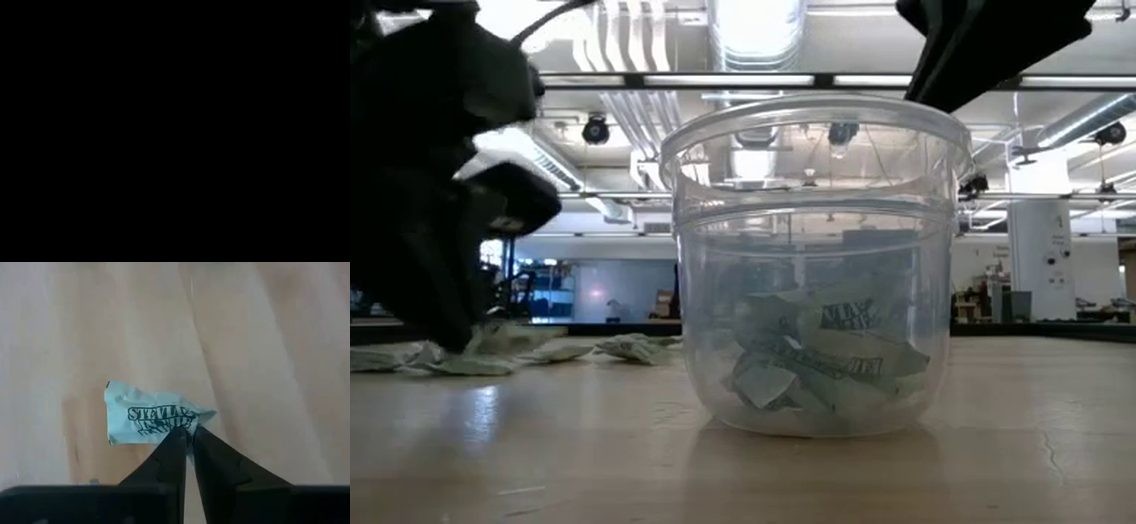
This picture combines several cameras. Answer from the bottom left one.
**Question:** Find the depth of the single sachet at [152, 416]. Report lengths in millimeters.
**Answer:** That's 110 mm.

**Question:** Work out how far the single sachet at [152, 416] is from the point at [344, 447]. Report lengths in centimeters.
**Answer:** About 10.1 cm apart.

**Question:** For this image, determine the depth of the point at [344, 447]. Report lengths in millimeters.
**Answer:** About 124 mm.

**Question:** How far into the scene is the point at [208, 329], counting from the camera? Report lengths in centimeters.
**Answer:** Estimated at 14.1 cm.

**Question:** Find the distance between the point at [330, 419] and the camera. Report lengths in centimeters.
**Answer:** Its depth is about 12.7 cm.

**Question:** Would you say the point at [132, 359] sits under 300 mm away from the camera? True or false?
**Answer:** True.

